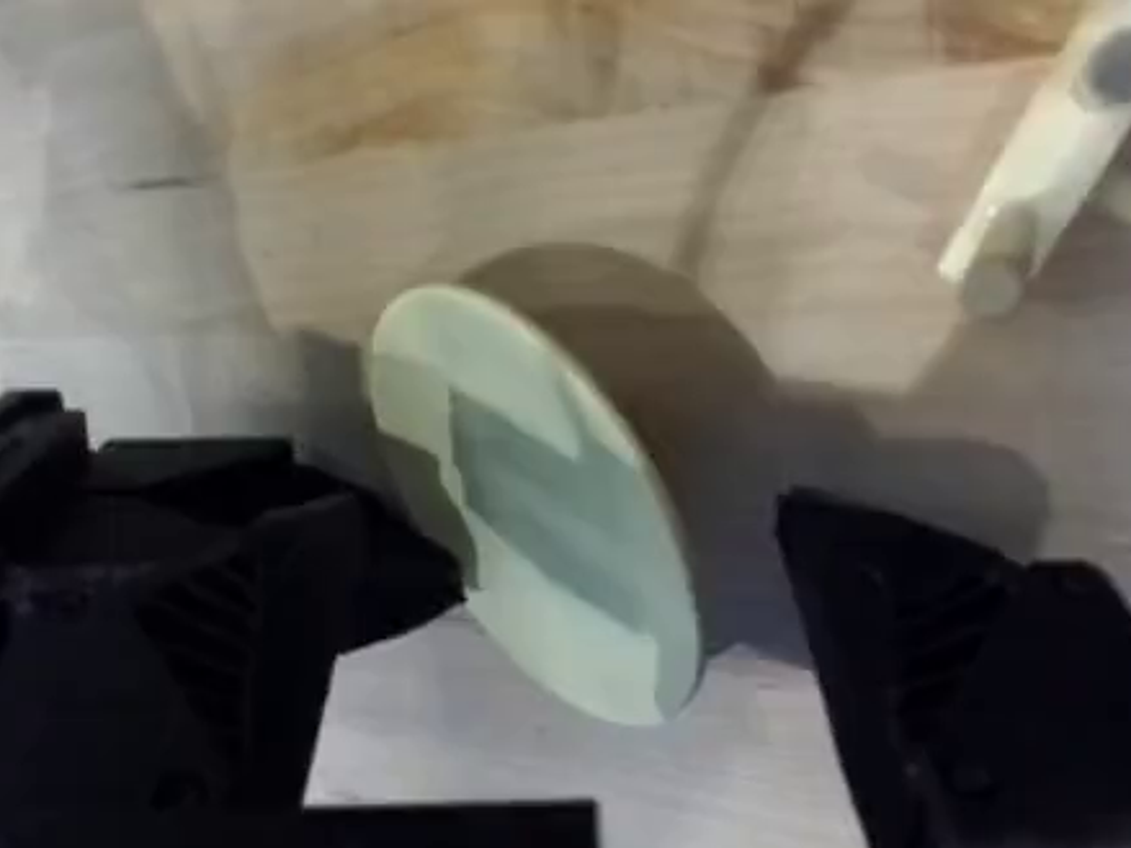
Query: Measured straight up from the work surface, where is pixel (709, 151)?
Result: 0.0 cm
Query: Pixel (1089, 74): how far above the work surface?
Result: 1.9 cm
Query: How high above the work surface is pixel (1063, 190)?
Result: 1.7 cm
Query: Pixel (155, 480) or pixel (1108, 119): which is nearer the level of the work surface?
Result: Pixel (1108, 119)
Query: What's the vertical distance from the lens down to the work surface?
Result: 20.0 cm
